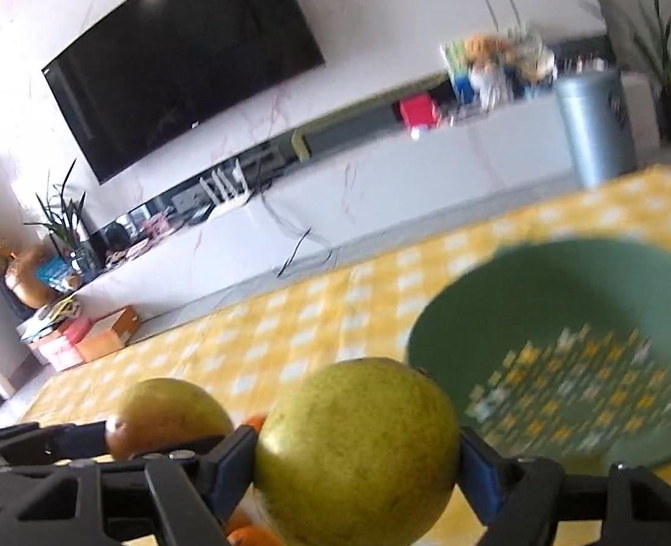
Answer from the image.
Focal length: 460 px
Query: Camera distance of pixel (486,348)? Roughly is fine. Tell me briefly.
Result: About 32 centimeters from the camera.
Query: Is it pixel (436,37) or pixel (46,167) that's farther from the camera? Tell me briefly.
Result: Probably pixel (46,167).
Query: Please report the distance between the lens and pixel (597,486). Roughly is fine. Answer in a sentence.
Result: It's roughly 8 centimeters from the lens.
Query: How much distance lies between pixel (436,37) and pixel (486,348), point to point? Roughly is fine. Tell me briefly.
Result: Just about 172 centimeters.
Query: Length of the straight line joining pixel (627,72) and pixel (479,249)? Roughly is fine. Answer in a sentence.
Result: I'd say 164 centimeters.
